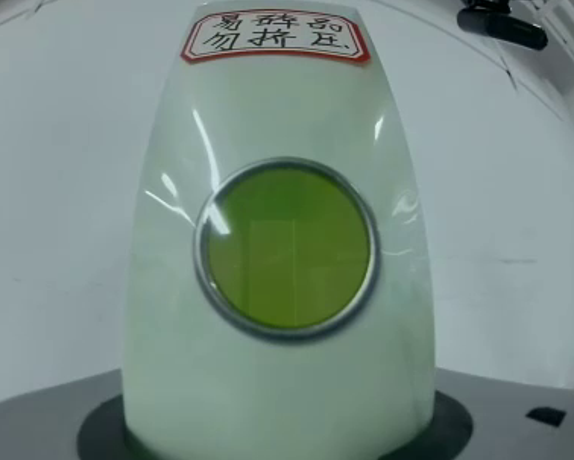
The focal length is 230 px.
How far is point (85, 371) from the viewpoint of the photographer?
329 millimetres

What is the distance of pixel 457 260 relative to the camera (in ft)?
1.787

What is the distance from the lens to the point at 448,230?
1.815 feet

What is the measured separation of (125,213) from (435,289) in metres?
0.736

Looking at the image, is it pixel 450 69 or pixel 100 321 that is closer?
pixel 100 321

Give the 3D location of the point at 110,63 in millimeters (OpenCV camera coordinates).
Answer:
(-472, -465, 449)

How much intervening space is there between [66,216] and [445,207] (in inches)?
36.65

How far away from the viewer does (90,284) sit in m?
0.367

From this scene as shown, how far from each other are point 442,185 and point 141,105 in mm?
799

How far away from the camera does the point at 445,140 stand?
0.608m

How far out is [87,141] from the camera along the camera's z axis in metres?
0.409

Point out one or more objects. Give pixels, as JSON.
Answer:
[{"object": "panel", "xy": [278, 386]}]

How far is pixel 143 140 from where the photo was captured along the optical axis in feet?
1.428

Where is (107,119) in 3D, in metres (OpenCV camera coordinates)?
(-0.419, -0.269, 0.426)

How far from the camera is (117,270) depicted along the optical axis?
38.4 centimetres

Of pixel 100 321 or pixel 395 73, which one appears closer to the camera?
pixel 100 321
